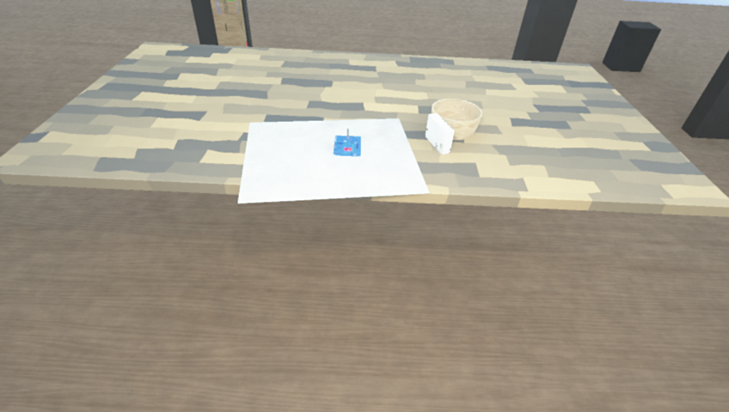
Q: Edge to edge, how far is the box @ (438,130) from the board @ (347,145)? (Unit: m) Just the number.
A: 0.158
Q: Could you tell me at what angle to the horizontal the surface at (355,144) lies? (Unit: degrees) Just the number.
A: 1
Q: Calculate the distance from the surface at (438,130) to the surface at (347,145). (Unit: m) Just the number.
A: 0.209
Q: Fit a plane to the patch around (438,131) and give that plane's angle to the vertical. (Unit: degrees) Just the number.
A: 1
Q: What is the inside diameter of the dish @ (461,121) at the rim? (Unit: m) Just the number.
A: 0.115
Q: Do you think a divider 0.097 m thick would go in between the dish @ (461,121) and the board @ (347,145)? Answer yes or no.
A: yes
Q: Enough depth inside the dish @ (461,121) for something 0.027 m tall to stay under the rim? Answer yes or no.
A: yes
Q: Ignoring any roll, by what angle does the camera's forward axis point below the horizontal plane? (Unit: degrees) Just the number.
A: 40
